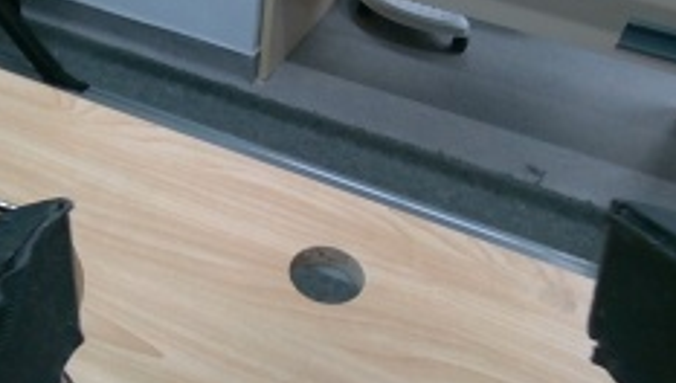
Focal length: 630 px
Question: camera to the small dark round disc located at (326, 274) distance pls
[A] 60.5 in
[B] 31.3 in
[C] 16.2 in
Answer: [C]

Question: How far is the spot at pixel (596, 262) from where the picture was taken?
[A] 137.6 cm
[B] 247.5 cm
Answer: [A]

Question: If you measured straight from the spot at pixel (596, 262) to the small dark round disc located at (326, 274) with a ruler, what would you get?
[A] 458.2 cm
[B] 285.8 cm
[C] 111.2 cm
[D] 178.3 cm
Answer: [C]

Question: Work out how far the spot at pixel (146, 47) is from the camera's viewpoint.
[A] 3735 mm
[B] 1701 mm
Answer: [B]

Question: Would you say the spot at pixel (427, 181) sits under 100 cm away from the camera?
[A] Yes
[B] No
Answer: [B]

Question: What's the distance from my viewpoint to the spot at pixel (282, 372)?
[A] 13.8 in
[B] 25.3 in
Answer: [A]

